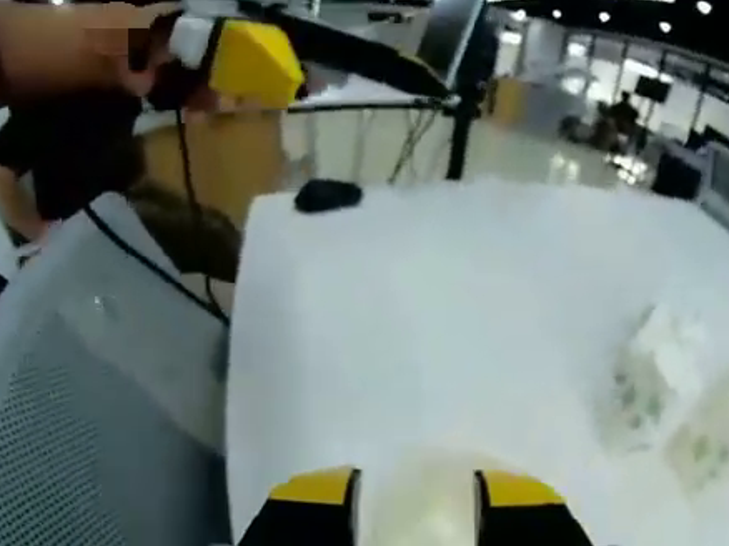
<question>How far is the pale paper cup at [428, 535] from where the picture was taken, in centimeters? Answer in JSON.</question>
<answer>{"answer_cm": 16.4}</answer>
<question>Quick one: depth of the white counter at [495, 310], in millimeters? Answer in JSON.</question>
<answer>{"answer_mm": 326}</answer>
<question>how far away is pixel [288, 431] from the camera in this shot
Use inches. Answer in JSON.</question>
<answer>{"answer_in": 8.9}</answer>
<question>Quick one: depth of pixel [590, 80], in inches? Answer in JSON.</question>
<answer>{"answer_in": 163.3}</answer>
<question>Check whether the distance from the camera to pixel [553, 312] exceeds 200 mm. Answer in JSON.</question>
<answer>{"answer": true}</answer>
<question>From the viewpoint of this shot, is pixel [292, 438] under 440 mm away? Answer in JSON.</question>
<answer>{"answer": true}</answer>
